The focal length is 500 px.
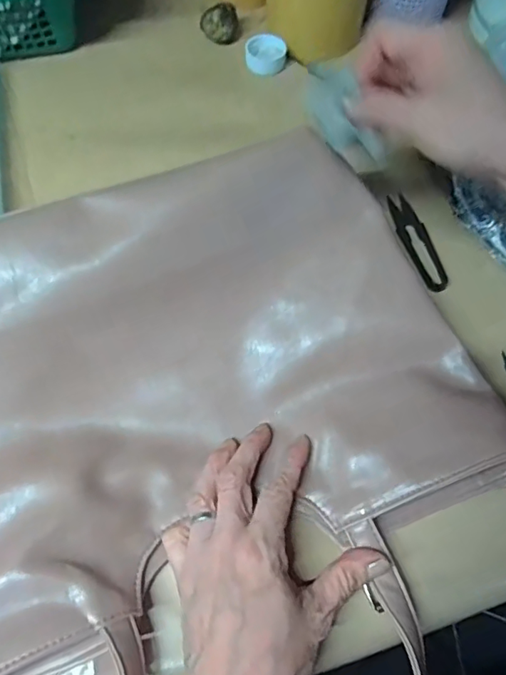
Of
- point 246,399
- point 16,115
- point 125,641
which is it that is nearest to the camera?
point 125,641

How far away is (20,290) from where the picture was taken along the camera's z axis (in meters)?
0.312

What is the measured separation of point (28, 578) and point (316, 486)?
17.6cm

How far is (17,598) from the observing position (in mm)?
273

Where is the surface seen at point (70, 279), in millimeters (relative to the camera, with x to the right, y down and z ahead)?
(-116, -37, 321)

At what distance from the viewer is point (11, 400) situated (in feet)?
1.047

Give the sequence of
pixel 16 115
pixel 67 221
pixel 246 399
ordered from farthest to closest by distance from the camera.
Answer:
pixel 16 115, pixel 246 399, pixel 67 221

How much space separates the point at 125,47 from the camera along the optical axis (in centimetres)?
52.5

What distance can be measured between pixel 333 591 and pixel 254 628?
0.053m

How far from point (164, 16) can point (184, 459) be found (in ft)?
1.597

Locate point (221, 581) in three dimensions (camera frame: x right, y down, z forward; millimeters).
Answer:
(-17, 132, 272)

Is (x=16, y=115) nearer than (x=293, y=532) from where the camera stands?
No

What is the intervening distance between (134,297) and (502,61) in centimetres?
30.2

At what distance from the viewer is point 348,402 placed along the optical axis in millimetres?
347

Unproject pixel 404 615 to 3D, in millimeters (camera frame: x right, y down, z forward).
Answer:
(88, 160, 291)

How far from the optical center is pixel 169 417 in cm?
34.8

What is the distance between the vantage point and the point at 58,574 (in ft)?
0.923

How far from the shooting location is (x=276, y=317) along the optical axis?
359 millimetres

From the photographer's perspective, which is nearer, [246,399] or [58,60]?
[246,399]

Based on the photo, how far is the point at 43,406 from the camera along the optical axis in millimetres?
322

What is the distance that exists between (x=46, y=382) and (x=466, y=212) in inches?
13.68

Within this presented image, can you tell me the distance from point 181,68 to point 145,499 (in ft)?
1.401

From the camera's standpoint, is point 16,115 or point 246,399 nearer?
point 246,399
